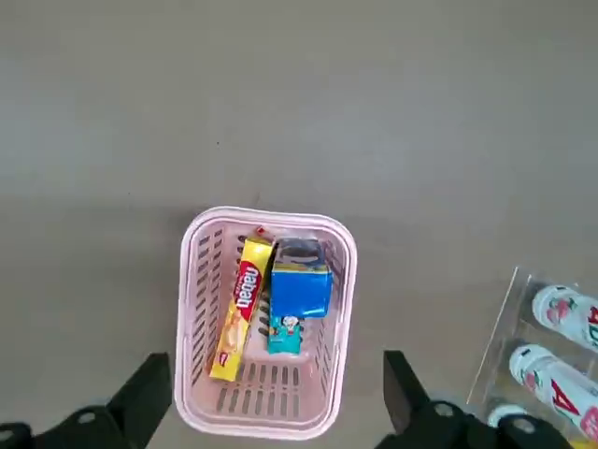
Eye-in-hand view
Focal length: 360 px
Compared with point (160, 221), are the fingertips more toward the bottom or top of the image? bottom
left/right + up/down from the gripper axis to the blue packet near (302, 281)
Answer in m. 0.010 to the right; 0.032 down
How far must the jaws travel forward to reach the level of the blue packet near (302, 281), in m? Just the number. 0.233
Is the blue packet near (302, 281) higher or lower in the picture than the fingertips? higher
